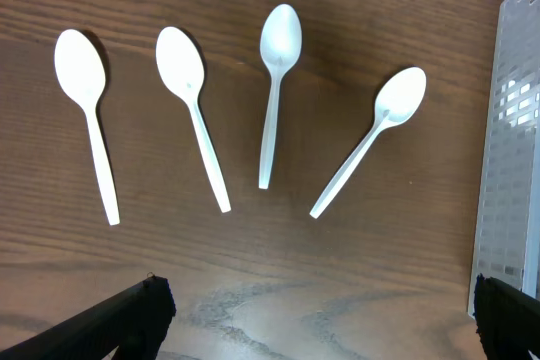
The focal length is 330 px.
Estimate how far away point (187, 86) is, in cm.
29.0
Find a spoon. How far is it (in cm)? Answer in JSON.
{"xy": [400, 96], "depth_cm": 30.4}
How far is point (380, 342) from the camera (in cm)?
28.7
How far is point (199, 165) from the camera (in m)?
0.29
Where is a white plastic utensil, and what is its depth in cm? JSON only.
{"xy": [78, 60], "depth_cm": 27.8}
